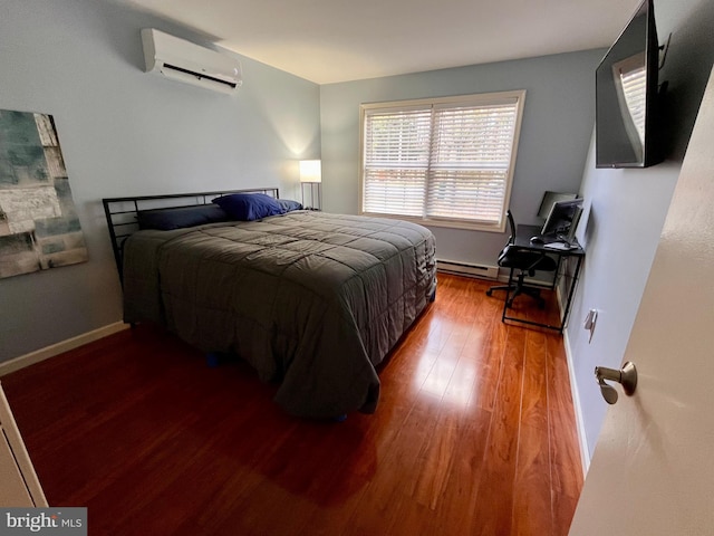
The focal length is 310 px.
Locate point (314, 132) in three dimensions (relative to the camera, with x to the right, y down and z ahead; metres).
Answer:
(-0.62, -1.95, 4.42)

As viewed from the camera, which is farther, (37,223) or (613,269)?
(37,223)

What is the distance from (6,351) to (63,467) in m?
1.17

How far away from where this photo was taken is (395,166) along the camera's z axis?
4164mm

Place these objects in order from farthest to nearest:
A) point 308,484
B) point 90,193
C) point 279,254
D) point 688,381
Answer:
point 90,193 → point 279,254 → point 308,484 → point 688,381

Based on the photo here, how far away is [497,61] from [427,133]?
38.2 inches

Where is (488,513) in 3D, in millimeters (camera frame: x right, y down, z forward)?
(524, 980, 1229)

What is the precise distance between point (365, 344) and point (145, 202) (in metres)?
2.27

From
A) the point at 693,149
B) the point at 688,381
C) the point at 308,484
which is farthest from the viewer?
the point at 308,484

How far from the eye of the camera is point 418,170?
4.01 m

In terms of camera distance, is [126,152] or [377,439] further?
[126,152]

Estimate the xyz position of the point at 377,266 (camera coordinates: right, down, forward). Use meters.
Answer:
(0.13, -0.01, 1.87)

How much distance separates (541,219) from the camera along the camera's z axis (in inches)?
134

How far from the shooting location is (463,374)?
6.75 feet

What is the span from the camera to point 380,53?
10.2ft

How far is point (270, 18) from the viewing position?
2.46 metres

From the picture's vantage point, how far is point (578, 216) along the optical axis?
8.17 feet

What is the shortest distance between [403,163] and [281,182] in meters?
1.63

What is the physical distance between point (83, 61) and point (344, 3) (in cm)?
187

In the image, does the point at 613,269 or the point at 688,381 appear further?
the point at 613,269

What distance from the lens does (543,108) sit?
3.17 meters

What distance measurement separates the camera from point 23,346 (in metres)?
2.05

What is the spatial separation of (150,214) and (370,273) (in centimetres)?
196
